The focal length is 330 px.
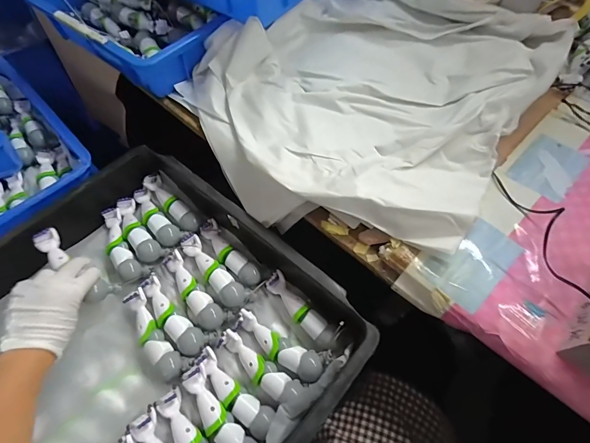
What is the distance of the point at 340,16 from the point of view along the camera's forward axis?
0.598m

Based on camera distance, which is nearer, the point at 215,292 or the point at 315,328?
the point at 315,328

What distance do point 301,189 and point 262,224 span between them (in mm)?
90

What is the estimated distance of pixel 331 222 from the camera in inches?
17.10

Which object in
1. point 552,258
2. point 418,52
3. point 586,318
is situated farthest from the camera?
point 418,52

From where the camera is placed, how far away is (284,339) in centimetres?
46.0

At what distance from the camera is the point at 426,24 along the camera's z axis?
0.574 meters

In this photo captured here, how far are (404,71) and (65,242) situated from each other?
25.71 inches

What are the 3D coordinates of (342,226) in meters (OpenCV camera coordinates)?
(0.061, 0.007, 0.429)

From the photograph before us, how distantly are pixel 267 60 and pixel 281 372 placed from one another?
0.486 m

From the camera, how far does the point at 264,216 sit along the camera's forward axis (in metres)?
0.482

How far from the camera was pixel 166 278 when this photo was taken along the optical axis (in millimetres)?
513

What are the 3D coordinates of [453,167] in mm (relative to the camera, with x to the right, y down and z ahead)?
(209, -71, 437)

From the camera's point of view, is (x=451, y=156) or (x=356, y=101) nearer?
(x=451, y=156)

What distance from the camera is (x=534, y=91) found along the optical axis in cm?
42.4

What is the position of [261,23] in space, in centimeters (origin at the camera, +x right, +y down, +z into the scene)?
(-5.3, -31.9, 52.4)

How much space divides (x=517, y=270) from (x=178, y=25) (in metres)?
0.700

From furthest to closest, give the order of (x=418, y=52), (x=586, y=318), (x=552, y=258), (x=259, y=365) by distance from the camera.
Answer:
(x=418, y=52) > (x=259, y=365) > (x=552, y=258) > (x=586, y=318)

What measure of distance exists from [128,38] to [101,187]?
0.283 m

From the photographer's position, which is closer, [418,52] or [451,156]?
[451,156]

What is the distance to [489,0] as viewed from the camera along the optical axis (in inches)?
23.49

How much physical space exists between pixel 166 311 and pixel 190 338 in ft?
0.177

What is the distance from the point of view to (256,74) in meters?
0.561
